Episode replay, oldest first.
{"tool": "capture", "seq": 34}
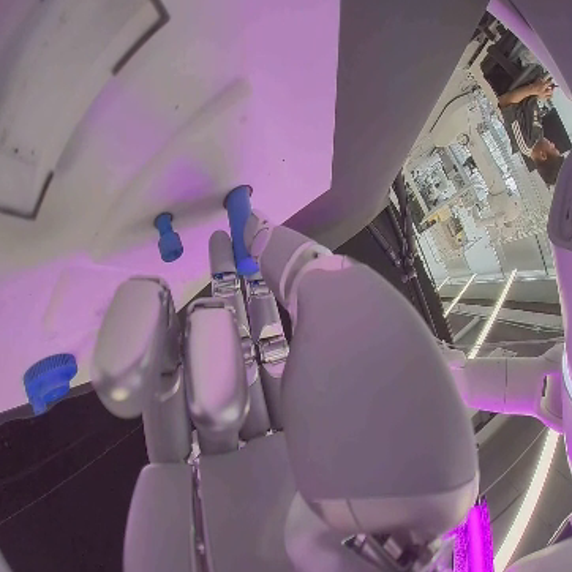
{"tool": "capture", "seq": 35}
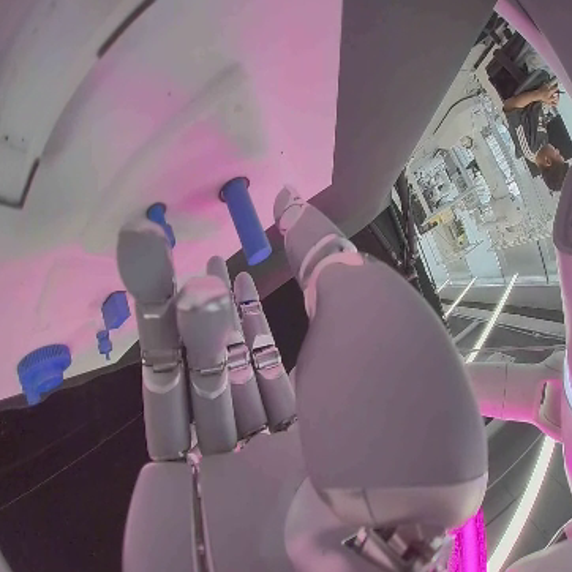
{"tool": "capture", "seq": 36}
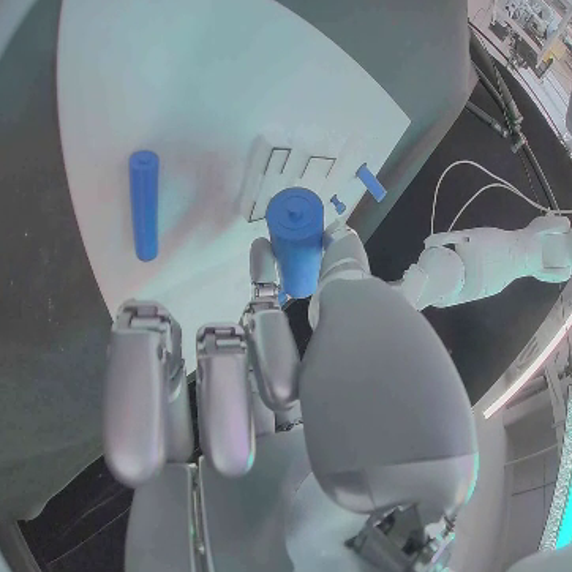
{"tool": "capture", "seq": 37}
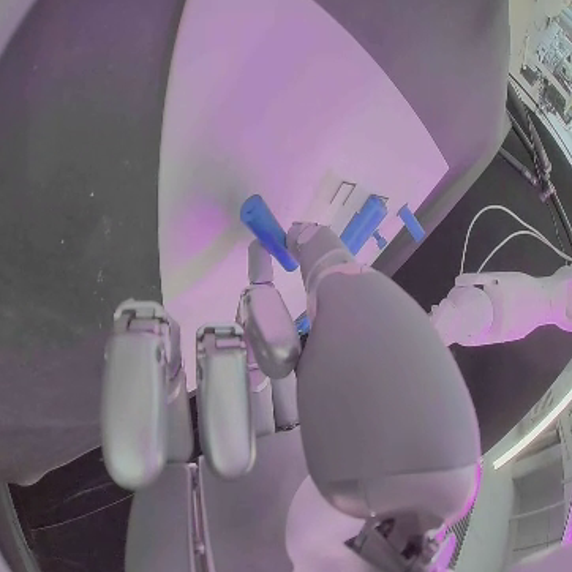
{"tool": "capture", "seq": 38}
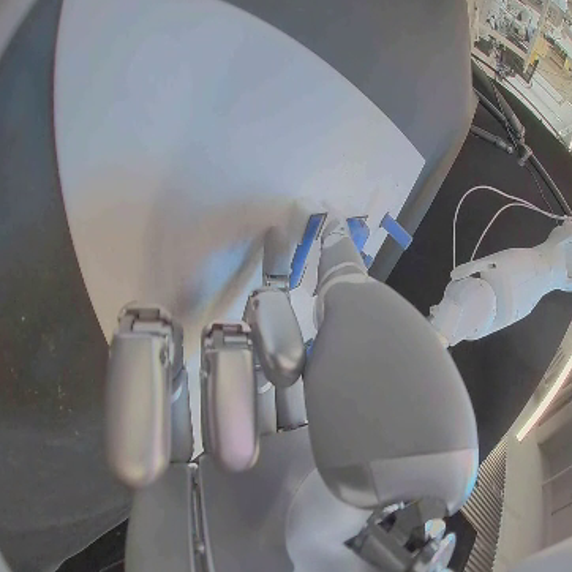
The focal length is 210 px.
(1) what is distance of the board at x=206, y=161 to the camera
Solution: ~7.5 cm
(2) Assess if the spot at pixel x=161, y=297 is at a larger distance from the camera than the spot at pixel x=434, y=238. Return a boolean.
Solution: false
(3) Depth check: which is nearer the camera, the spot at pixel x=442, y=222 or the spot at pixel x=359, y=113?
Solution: the spot at pixel x=359, y=113
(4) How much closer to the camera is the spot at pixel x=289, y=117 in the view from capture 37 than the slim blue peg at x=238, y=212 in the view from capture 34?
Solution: 3.2 cm
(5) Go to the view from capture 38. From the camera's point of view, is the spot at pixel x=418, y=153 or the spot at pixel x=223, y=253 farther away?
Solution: the spot at pixel x=418, y=153
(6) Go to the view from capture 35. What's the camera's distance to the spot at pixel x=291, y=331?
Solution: ~70.1 cm
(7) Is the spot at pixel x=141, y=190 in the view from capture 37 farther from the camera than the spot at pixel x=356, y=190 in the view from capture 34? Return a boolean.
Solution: false
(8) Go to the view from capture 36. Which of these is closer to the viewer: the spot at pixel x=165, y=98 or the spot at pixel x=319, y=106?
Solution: the spot at pixel x=165, y=98
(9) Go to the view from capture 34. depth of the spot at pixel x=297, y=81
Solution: ~9.1 cm
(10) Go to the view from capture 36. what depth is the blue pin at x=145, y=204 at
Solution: ~8.9 cm
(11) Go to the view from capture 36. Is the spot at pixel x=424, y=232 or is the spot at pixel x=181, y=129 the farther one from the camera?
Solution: the spot at pixel x=424, y=232
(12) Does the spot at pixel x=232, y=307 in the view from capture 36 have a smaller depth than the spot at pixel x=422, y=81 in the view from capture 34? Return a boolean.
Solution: false
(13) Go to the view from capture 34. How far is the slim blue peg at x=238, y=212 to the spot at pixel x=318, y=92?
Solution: ~7.5 cm
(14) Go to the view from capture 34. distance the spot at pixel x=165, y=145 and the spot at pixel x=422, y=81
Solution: ~19.8 cm
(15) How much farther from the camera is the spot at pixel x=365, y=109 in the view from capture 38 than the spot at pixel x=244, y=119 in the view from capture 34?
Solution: 2.3 cm
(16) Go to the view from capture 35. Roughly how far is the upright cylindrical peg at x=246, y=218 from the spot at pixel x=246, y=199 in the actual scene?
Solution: ~1.0 cm
